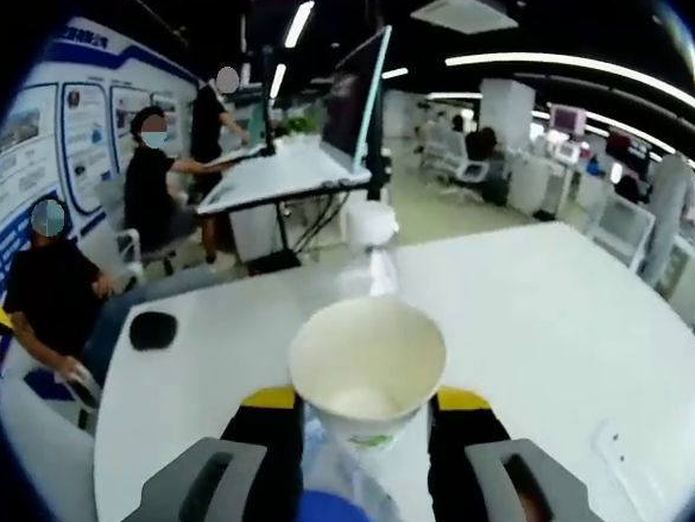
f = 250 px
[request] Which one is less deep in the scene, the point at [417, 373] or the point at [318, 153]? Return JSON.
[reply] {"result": "point at [417, 373]"}
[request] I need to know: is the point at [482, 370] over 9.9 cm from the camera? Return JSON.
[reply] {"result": true}
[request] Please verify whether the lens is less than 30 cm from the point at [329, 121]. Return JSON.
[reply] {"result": false}
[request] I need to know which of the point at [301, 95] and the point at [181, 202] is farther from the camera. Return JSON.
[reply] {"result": "point at [301, 95]"}
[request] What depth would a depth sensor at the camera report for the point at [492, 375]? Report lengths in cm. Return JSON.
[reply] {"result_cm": 22.7}
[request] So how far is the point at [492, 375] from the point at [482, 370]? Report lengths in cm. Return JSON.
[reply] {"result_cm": 1.3}
